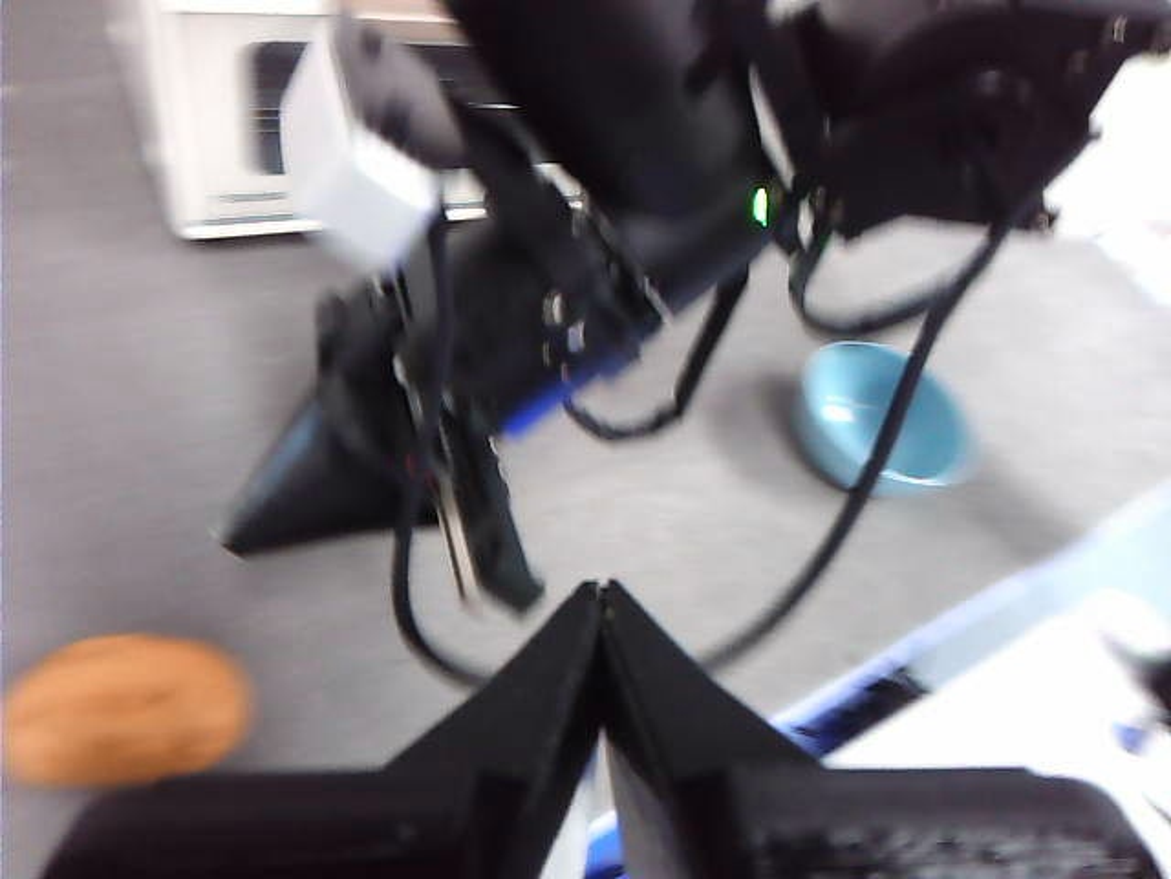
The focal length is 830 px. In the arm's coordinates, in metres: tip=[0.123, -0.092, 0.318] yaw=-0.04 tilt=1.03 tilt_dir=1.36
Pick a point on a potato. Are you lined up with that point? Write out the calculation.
Potato: at (121, 704)
Going straight down, the gripper lands: below the picture
Offset right in the picture ≈ -0.131 m
Offset up in the picture ≈ 0.074 m
Picture right, in the arm's axes = (cos(yaw), sin(yaw)) = (cos(-0.04), sin(-0.04)) = (0.999, -0.040)
Picture up, in the arm's axes = (-sin(yaw), cos(yaw)) = (0.040, 0.999)
Move = offset right * picture right + offset up * picture up = -0.131 * (0.999, -0.040) + 0.074 * (0.040, 0.999) = (-0.128, 0.079) m
New position = tip + move = (0.123, -0.092) + (-0.128, 0.079) = (-0.005, -0.013) m
Length of the move = sqrt((-0.128)^2 + 0.079^2) = 0.150 m
Lined up (within 0.02 m)? 0.150 >= 0.02, so no
